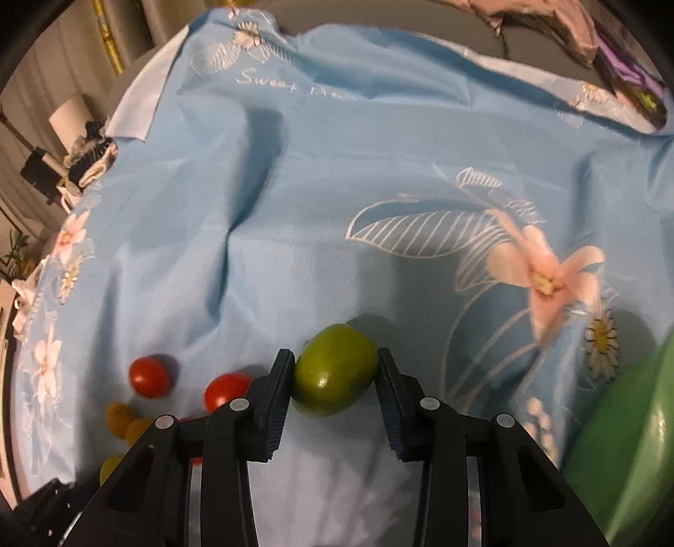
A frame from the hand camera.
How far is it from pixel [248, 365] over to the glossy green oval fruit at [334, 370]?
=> approximately 0.067 meters
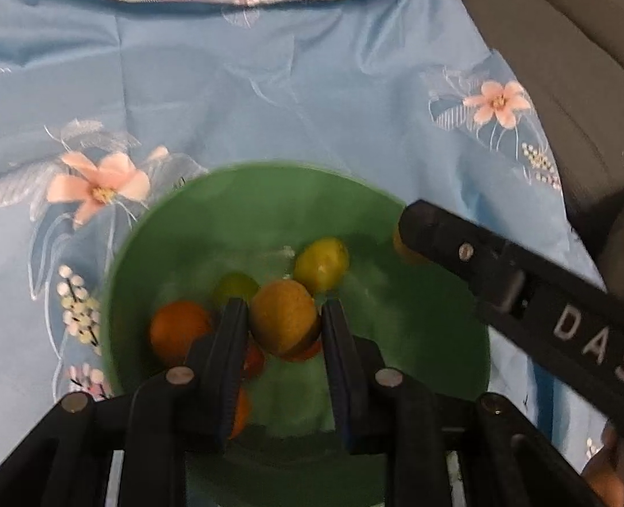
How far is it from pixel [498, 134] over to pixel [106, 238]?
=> approximately 0.502 meters
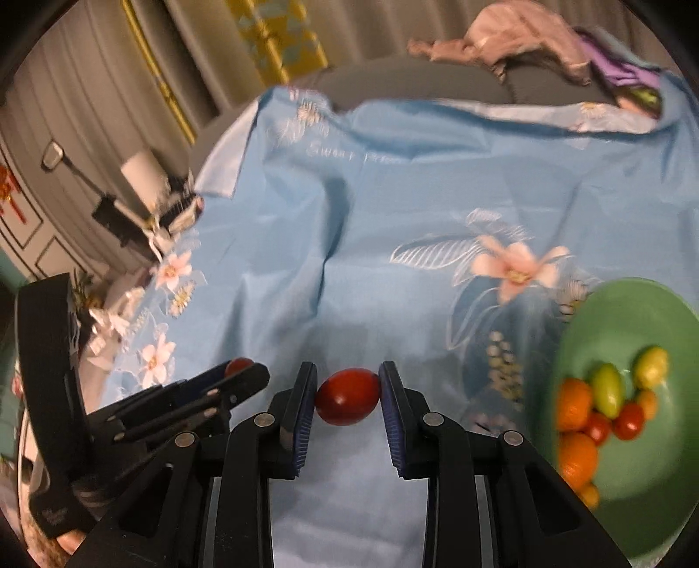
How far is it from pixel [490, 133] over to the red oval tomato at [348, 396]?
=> approximately 0.507 meters
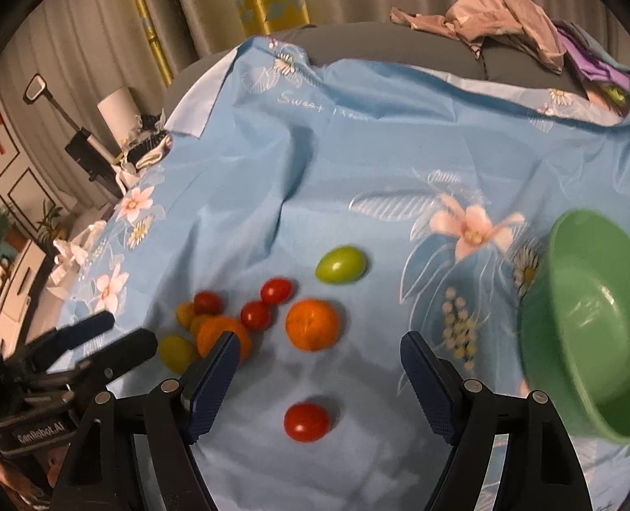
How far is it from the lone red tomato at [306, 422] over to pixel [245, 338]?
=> approximately 0.081 meters
